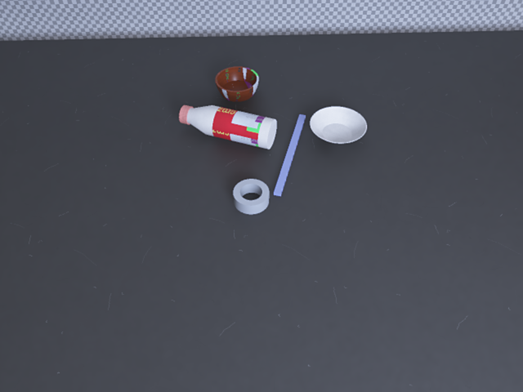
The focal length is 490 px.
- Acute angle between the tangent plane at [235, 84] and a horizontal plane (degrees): 1
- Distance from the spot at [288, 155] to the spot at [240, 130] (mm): 85
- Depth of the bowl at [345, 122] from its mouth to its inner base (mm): 19
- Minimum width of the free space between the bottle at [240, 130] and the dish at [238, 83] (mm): 54
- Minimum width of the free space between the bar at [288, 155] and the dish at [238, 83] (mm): 94
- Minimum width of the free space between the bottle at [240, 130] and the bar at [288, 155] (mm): 27
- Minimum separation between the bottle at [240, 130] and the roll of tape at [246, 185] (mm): 73
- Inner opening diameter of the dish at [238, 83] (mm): 71
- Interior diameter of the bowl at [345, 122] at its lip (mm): 89
